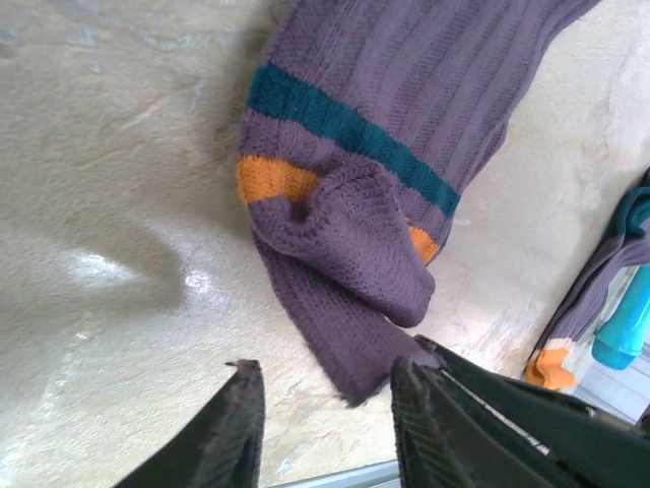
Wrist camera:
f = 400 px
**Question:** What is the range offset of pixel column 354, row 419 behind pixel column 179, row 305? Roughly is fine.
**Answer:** 9cm

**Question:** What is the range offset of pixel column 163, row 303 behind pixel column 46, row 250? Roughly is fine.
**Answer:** 2cm

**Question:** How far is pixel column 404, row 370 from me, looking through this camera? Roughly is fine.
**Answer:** 8cm

